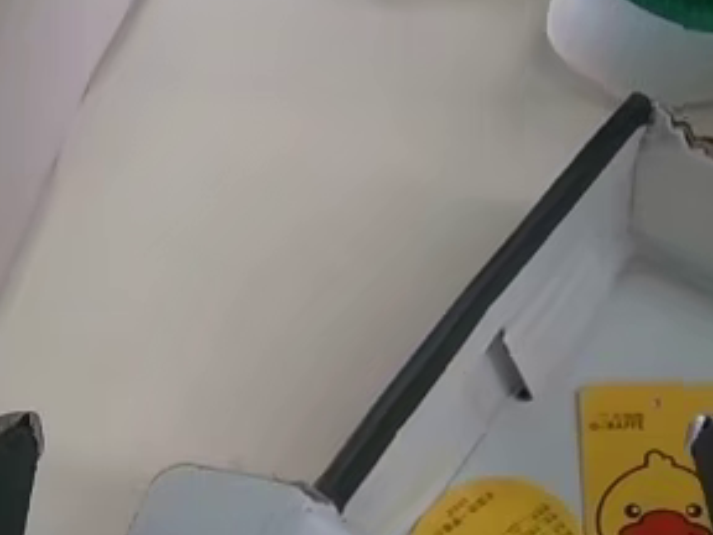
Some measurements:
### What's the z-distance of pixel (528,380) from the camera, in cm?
26.3 centimeters.

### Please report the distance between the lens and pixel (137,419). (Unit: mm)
284 millimeters.

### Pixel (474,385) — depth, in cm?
24.4 centimeters.

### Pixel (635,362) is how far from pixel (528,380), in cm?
3.0 centimeters.

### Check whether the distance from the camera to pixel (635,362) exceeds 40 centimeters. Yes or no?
No.

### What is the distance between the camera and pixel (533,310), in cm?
25.1 centimeters.

